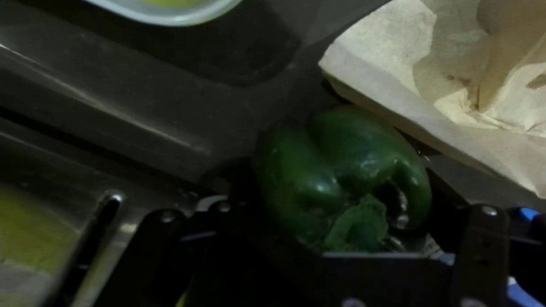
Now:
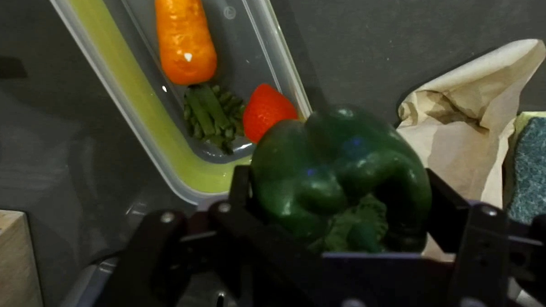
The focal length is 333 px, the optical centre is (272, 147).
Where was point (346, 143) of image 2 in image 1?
moved
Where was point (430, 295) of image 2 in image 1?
on the gripper
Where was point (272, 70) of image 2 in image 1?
out of view
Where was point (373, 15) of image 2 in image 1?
out of view
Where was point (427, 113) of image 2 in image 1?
out of view
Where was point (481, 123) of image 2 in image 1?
out of view
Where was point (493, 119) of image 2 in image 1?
out of view
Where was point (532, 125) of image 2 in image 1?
out of view
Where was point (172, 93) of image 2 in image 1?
out of view
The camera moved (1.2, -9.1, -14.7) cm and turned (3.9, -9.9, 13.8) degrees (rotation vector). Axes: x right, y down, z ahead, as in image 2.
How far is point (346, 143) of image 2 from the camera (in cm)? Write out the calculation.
Match in image 1: it moved, so can't triangulate
Depth by eye: about 12.9 cm
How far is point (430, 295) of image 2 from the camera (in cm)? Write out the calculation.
Match in image 1: it moves with the camera, so can't triangulate
Depth by eye: about 8.2 cm
